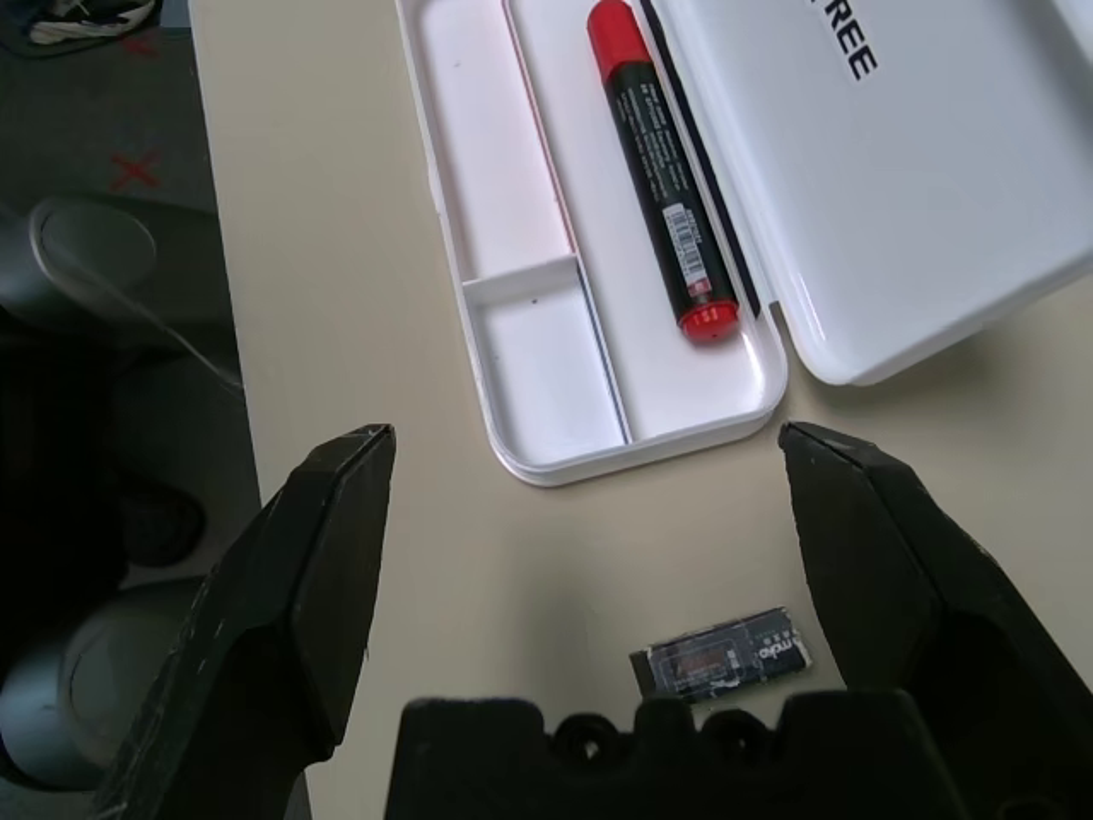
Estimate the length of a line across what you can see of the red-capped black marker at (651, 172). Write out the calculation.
Actual size ≈ 1.8 cm
Endpoints: (631, 179), (687, 160)
Size in pixels = √((687 - 631)² + (179 - 160)²) = 59 px
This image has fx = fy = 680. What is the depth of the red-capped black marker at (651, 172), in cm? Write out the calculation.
Depth = focal length × actual size / size in pixels = 680 × 1.8 / 59 = 20.7 cm
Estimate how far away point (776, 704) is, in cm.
18.0
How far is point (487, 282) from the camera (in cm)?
20.9
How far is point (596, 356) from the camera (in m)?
0.206
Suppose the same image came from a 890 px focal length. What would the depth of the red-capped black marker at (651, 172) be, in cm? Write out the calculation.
Depth = focal length × actual size / size in pixels = 890 × 1.8 / 59 = 27.2 cm
